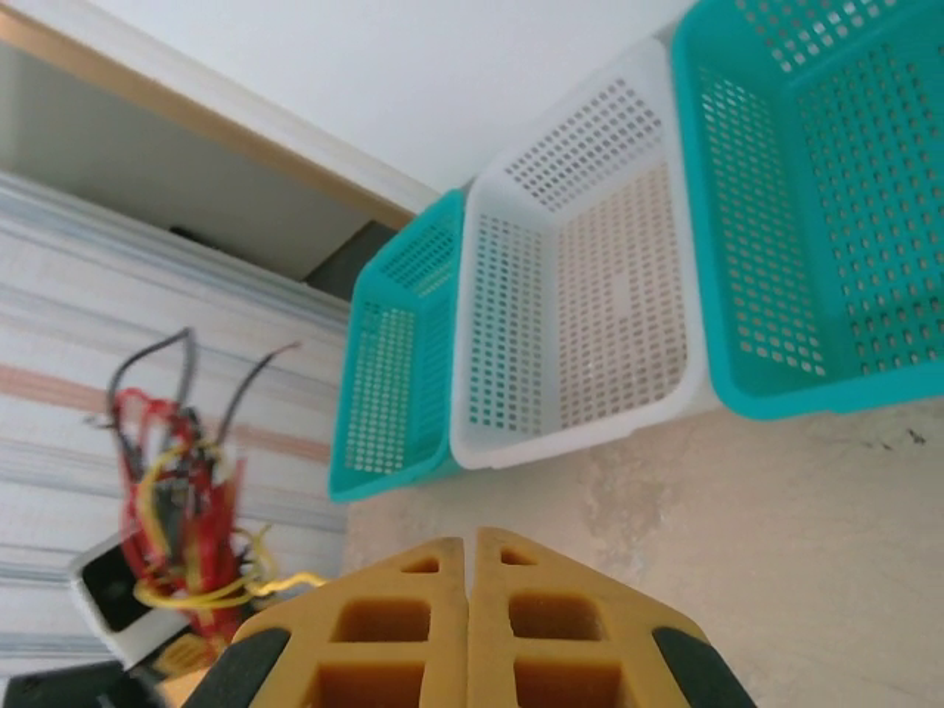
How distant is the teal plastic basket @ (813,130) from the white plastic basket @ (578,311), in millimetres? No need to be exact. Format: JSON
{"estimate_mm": 256}
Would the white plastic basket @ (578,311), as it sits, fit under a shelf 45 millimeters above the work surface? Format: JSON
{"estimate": false}
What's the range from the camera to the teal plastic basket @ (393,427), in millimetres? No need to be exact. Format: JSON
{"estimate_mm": 800}
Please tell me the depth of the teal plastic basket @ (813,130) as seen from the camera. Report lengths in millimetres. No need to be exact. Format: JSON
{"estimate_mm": 457}
